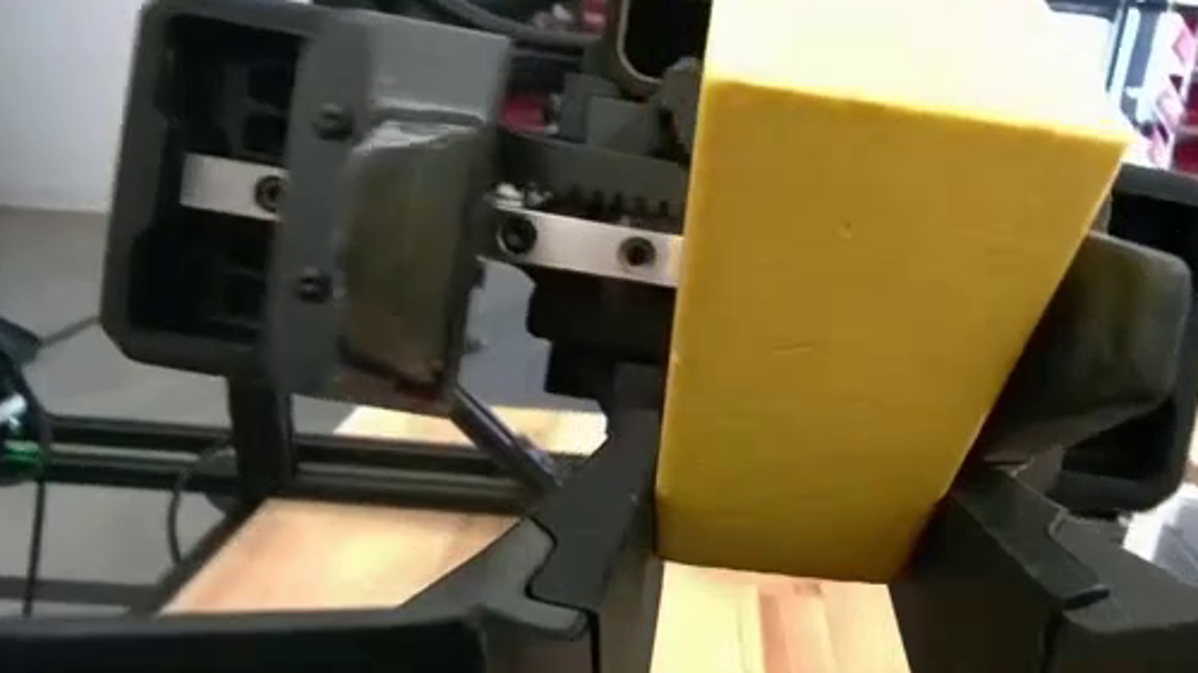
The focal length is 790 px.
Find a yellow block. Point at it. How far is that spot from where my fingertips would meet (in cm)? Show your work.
Where the fingertips would meet: pixel (787, 452), depth ≈ 10.9 cm
Yellow block: pixel (911, 137), depth ≈ 5.9 cm
Forward = object depth − fingertip depth = 5.9 − 10.9 = -5.0 cm
Right of the fingertips ≈ 0.5 cm
Down from the fingertips ≈ -3.2 cm
Total distance = √(forward² + right² + down²) = √((-5.0)² + 0.5² + (-3.2)²) = 6.0 cm
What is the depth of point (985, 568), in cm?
7.2
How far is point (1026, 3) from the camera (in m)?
0.073
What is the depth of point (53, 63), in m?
3.428
